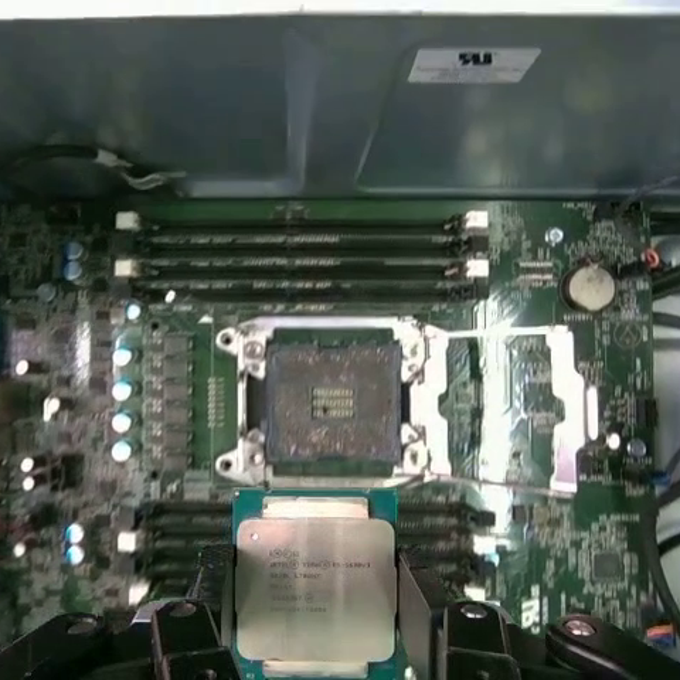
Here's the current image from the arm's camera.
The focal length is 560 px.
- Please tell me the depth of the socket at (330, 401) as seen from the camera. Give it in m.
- That's 0.247 m.
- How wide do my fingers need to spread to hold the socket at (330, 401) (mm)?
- About 58 mm, judging by the image.
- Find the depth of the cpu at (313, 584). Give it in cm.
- 14.9 cm.
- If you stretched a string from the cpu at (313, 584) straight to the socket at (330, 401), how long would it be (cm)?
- 10.6 cm or so.
